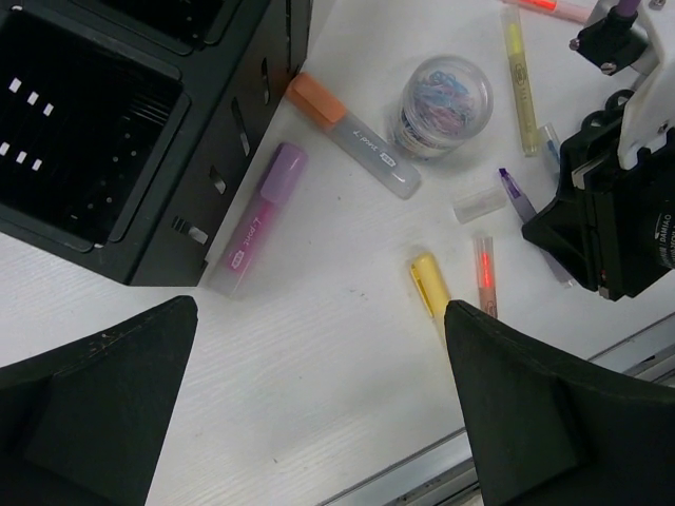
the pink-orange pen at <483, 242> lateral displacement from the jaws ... 12 centimeters to the right
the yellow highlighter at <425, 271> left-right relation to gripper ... right
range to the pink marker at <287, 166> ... 29 centimeters
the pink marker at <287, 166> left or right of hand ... left
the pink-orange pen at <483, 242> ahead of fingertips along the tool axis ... 13 centimeters
